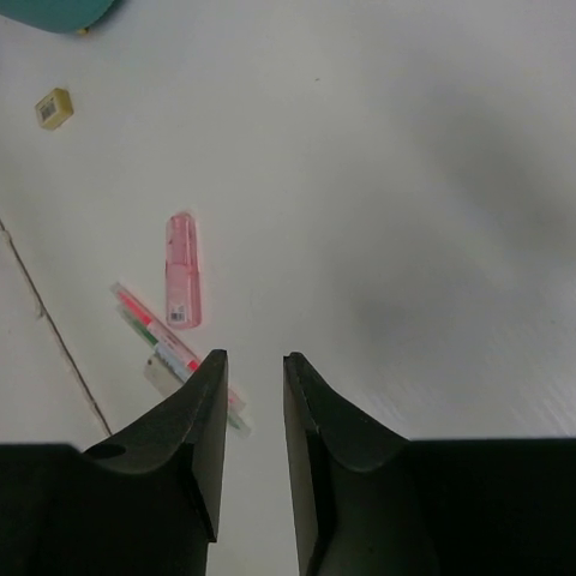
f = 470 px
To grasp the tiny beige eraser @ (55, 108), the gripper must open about 0.03 m.
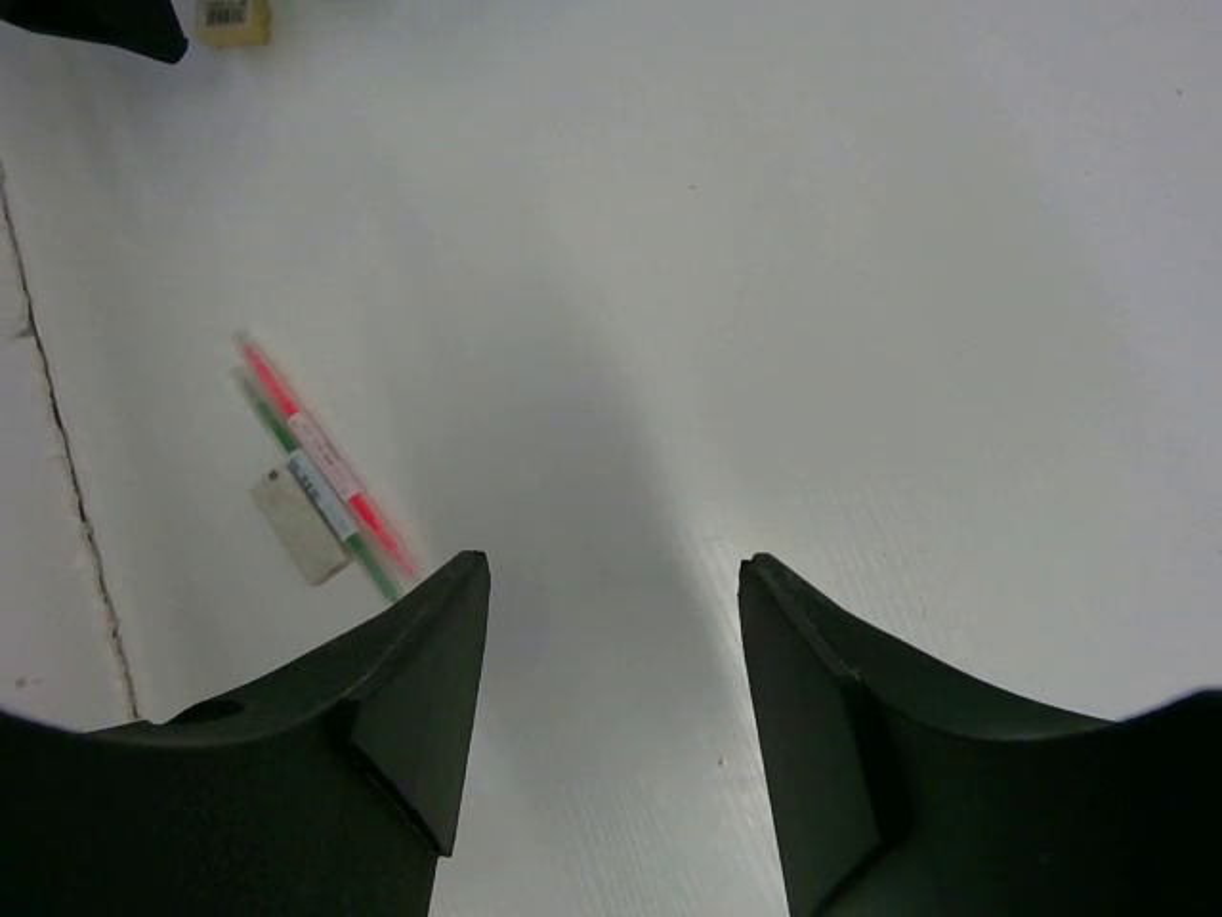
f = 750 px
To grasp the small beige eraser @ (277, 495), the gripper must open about 0.02 m.
